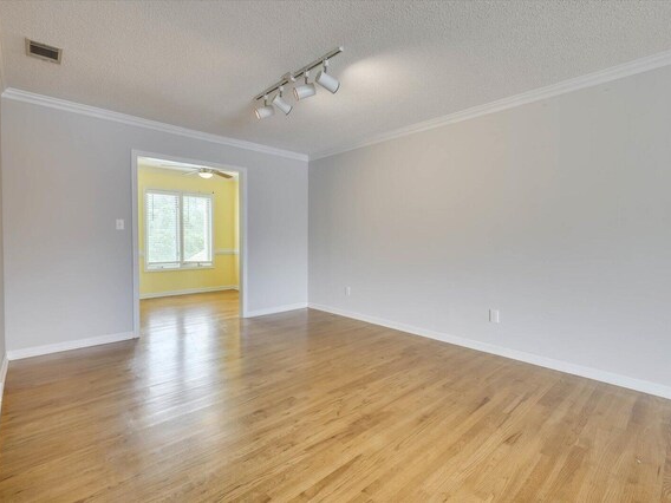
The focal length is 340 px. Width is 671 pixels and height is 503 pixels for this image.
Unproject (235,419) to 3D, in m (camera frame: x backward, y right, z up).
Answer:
(-2.23, -0.64, -1.09)

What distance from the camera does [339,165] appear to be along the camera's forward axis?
16.9ft

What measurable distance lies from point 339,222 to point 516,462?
3835 mm

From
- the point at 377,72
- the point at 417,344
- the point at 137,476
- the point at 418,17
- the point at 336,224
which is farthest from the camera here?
the point at 336,224

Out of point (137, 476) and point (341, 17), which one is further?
point (341, 17)

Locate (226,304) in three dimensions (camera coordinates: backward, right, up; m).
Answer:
(-6.16, -1.92, -0.93)

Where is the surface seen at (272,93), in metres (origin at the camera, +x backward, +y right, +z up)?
(-3.13, -0.57, 1.44)

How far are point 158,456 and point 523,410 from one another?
2.30 m

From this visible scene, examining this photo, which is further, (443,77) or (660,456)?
(443,77)

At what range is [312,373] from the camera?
2971 millimetres

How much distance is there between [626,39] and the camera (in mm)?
2188

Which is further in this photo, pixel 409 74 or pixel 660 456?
pixel 409 74

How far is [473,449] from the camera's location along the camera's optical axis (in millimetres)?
1886

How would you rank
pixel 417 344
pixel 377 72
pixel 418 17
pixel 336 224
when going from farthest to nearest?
pixel 336 224 > pixel 417 344 > pixel 377 72 > pixel 418 17

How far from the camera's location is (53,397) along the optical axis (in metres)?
2.58

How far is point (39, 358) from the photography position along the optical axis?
11.1 ft

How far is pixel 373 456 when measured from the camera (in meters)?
1.84

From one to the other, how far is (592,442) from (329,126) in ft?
12.4

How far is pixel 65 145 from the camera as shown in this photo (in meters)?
3.56

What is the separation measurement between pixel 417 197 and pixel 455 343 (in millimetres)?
1745

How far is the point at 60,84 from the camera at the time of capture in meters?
3.09

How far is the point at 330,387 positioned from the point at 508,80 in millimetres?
2946

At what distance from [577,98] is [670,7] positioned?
36.5 inches
